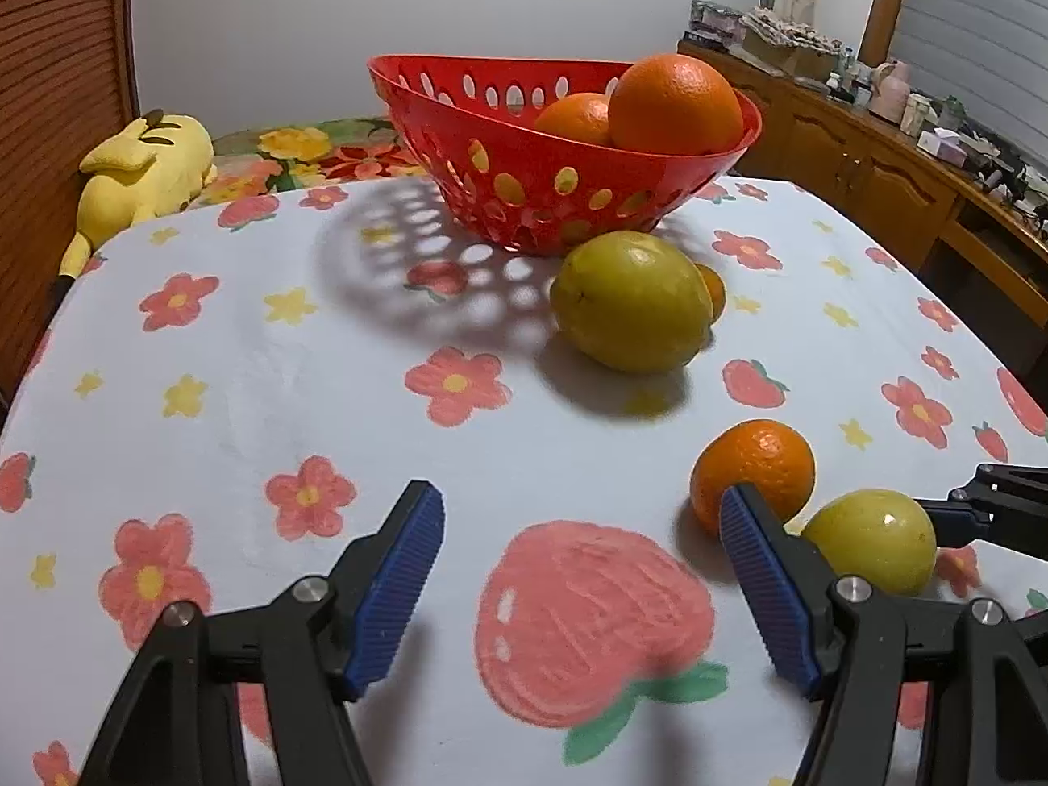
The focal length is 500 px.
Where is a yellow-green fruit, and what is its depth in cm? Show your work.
Pixel: (630, 302)
Opposite edges: (563, 266), (705, 340)
Span in pixels = sqrt((705 - 563)^2 + (340 - 266)^2) = 160 px
Physical span: about 6.7 cm
Distance from the camera = focal length * physical span / span in pixels = 500 * 6.7 / 160 = 20.9 cm
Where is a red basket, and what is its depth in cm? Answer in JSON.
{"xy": [528, 189], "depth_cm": 22.2}
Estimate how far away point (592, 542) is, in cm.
16.4
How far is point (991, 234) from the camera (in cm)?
104.5
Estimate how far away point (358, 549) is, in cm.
8.5
